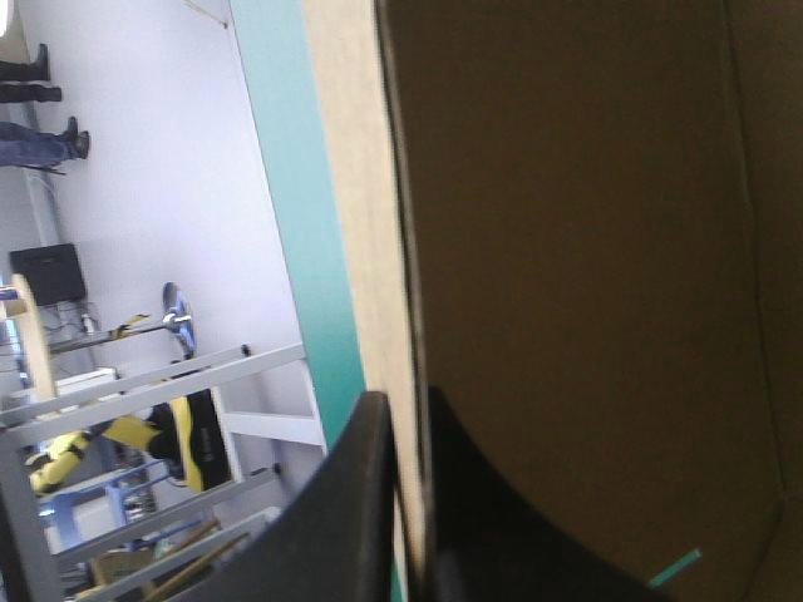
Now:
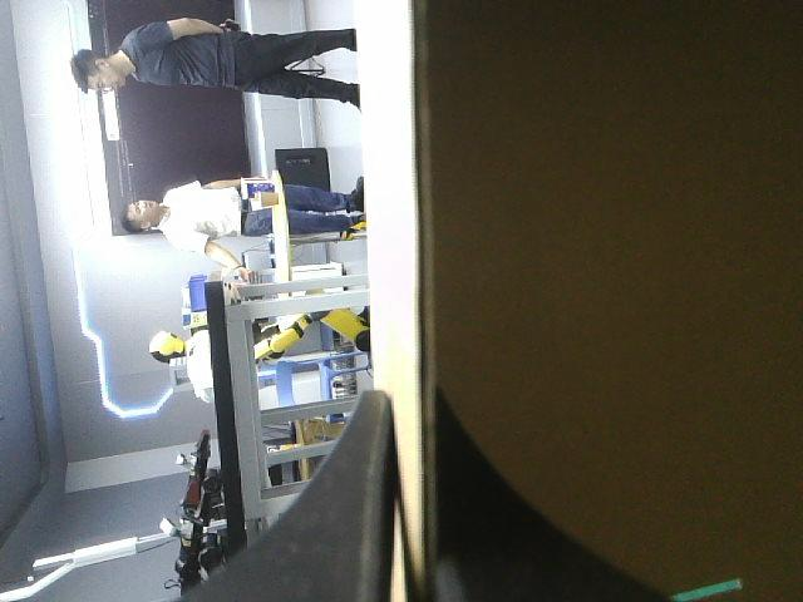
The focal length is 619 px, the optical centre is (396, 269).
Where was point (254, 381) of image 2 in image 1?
[36, 521]
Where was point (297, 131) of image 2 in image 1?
[34, 228]
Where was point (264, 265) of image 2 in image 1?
[12, 387]
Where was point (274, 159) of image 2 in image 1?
[8, 264]
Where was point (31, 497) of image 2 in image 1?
out of view
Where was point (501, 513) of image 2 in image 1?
on the gripper
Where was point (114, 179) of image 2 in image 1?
out of view
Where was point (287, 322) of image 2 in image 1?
[62, 446]
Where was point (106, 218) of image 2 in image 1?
out of view
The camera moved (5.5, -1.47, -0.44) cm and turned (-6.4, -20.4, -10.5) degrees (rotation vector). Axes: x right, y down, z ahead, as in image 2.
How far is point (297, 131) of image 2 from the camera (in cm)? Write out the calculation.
In image 1: (34, 228)
Lens distortion: small
Corrected for the turn = (34, 228) rotated by (6.4, 20.4, 10.5) degrees = (301, 127)
Disparity in x = 301 - 297 = 4 px, too small to triangulate
Estimated depth ≈ 500.4 cm
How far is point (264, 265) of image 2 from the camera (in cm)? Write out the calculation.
In image 1: (12, 387)
Lens distortion: small
Corrected for the turn = (12, 387) rotated by (6.4, 20.4, 10.5) degrees = (266, 262)
Disparity in y = 262 - 265 = -3 px, too small to triangulate
Estimated depth ≈ 456.6 cm
